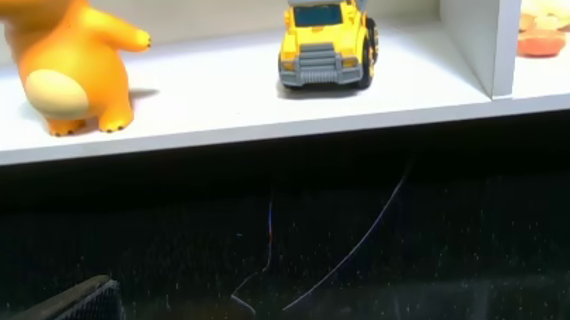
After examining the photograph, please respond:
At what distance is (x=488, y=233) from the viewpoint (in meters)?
0.319

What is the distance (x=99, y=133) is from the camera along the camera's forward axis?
1.086 feet

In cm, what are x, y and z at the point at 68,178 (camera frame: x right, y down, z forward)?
(-22.5, 2.0, 49.0)

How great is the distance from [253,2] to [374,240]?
0.881 ft

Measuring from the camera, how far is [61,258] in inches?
14.85

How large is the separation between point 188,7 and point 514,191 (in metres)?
0.350

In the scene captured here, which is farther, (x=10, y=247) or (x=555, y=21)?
(x=10, y=247)

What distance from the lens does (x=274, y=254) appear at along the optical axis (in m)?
0.339

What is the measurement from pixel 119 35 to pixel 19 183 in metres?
0.273

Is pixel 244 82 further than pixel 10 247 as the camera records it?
No

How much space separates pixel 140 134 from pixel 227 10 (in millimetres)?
201

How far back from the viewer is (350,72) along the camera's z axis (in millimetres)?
303

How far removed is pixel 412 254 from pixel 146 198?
0.250 meters

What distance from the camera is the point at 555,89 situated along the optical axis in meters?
0.275

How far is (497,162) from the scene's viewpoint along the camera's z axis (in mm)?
389

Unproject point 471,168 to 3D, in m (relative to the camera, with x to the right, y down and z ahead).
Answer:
(0.164, 0.007, 0.390)

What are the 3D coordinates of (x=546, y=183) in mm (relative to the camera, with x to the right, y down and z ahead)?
(211, 19, 354)

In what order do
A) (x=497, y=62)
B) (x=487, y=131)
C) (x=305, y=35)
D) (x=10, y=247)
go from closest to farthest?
(x=497, y=62) < (x=305, y=35) < (x=10, y=247) < (x=487, y=131)

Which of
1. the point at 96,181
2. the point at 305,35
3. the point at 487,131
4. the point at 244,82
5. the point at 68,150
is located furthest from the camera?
the point at 96,181

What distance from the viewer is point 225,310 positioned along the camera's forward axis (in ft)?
0.989

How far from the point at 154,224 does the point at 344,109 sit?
0.195 metres

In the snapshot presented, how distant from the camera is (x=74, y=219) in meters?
0.423

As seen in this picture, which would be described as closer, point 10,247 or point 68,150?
point 68,150
